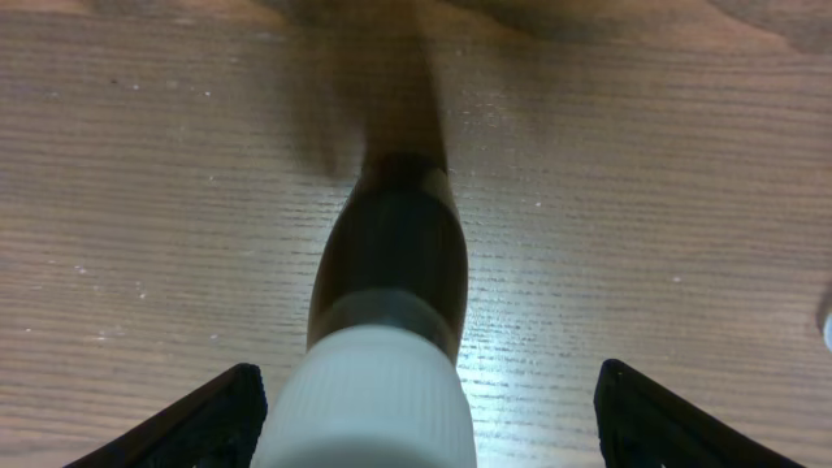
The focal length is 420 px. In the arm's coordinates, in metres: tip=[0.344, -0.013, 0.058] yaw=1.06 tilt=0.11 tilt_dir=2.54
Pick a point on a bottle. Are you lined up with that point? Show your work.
Bottle: pixel (371, 410)
Spot straight below the gripper: (414, 256)
Error right in the image ≈ -0.005 m
Error up in the image ≈ 0.026 m (as if seen from straight overhead; perspective puts the point's pixel below the landing spot)
Image right, in the arm's axes = (cos(yaw), sin(yaw)) = (cos(1.06), sin(1.06)) = (0.489, 0.872)
Image up, in the arm's axes = (-sin(yaw), cos(yaw)) = (-0.872, 0.489)
Move = error right · image right + error up · image up = -0.005 · (0.489, 0.872) + 0.026 · (-0.872, 0.489) = (-0.025, 0.008) m
Target = tip + move = (0.344, -0.013) + (-0.025, 0.008) = (0.319, -0.005) m
Distance to move = √((-0.025)² + 0.008²) = 0.026 m
Lined up (within 0.02 m)? 0.026 ≥ 0.02, so no
